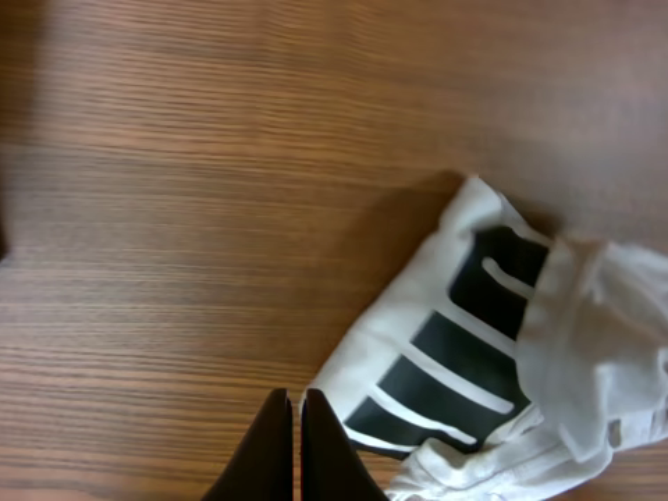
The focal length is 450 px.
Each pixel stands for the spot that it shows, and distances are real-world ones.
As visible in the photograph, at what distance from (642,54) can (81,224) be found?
299 mm

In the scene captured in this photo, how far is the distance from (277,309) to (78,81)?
6.14 inches

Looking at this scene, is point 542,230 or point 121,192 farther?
point 542,230

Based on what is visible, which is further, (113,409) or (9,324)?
(113,409)

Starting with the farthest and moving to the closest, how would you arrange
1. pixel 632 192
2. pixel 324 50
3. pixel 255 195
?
pixel 632 192, pixel 255 195, pixel 324 50

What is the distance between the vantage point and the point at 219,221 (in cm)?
23.7

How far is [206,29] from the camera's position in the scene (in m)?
0.199

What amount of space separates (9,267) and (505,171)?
273 mm

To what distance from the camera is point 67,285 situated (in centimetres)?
23.9

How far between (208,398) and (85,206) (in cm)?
14.2

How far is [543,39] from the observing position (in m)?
0.225

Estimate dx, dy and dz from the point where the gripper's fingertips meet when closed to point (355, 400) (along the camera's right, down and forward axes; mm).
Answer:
(19, 44, 141)

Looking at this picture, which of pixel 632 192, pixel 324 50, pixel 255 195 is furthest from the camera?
pixel 632 192

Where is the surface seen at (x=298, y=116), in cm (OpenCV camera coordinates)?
(-1.8, -6.6, 22.2)

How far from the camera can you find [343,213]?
247 millimetres

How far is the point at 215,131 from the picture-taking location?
0.715 feet

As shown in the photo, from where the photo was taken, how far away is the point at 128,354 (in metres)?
0.263

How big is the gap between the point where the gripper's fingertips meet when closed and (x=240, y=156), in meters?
0.158

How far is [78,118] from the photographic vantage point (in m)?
0.205

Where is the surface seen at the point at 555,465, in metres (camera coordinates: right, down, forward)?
(0.124, 0.121, 0.260)

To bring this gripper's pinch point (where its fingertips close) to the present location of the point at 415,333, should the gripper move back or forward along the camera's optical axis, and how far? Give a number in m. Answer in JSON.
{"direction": "forward", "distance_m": 0.133}

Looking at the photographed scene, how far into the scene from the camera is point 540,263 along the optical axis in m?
0.230

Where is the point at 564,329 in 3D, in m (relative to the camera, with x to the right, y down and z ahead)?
(0.103, 0.035, 0.209)

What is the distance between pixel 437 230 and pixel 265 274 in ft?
0.319

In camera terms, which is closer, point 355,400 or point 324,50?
point 324,50

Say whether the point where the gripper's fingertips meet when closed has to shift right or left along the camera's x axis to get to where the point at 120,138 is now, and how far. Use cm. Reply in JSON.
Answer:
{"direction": "left", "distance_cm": 9.6}
